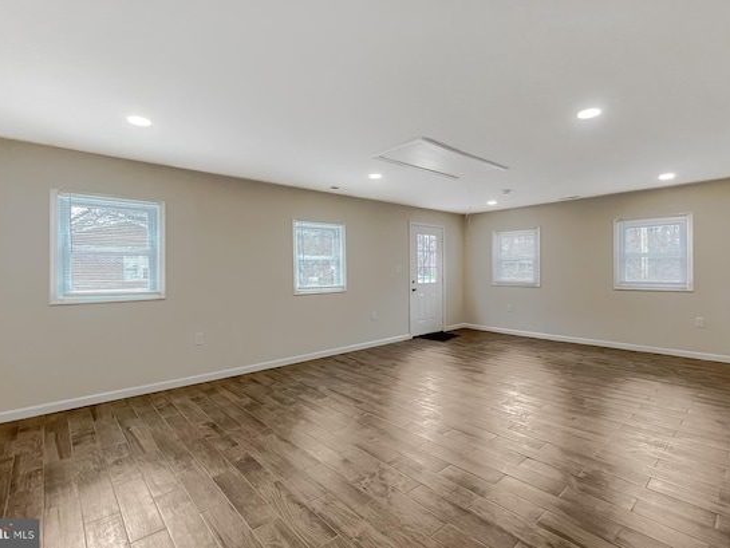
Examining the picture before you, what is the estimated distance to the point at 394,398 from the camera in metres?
3.45

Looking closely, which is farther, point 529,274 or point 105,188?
point 529,274

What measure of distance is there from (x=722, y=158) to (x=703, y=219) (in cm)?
141

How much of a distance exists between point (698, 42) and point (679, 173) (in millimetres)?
3267

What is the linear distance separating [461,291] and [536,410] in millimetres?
4448

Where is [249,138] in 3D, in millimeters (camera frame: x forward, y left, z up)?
(3097, 1010, 1196)

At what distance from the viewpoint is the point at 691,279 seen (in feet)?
15.2

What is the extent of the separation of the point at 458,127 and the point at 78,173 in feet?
11.8

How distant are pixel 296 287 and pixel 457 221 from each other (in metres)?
3.98

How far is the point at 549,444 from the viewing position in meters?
2.45

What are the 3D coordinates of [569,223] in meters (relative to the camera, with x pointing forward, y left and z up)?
(5.83, -3.56, 0.88)

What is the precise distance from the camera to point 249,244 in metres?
4.50

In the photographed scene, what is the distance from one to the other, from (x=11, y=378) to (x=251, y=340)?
2114 mm

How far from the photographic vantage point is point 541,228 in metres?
6.18

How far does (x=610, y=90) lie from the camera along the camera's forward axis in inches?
85.6

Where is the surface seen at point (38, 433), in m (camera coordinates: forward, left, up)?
(2.89, 2.62, -1.28)

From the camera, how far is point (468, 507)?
183 cm

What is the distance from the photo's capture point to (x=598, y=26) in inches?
63.4

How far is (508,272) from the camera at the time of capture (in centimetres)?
675

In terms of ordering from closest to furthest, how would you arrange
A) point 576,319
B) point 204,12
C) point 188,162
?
point 204,12
point 188,162
point 576,319

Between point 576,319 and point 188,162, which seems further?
point 576,319

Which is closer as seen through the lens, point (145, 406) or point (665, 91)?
point (665, 91)

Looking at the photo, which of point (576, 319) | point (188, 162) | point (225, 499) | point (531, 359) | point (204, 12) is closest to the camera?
point (204, 12)
